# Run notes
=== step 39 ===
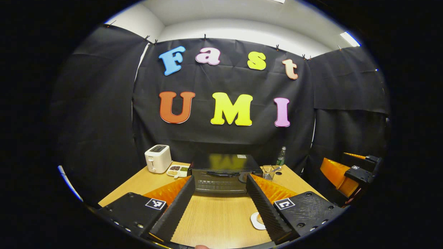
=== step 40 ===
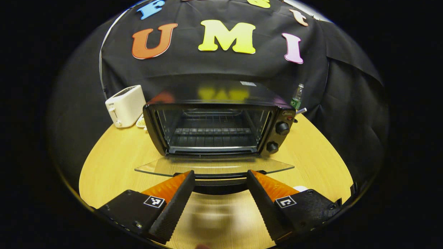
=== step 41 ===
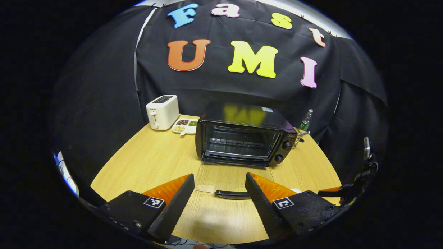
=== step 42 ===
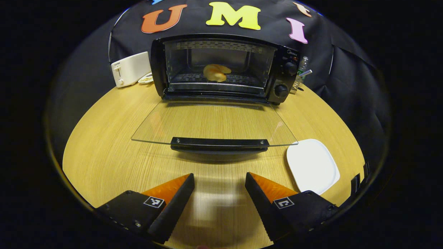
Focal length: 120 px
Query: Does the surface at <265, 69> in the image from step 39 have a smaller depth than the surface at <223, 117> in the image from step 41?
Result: No
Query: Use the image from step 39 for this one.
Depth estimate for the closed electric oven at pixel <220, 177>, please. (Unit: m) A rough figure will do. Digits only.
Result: 0.39
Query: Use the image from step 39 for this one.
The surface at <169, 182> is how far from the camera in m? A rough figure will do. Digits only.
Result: 0.49
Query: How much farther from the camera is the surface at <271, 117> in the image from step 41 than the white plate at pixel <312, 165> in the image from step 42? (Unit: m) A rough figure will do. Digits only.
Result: 0.24
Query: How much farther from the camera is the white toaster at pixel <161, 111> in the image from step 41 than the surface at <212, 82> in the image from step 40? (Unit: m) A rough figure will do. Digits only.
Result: 0.17
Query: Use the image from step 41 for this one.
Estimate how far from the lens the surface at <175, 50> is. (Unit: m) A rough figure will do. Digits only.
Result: 0.58
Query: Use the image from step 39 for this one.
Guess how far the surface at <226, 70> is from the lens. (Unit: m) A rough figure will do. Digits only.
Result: 0.85
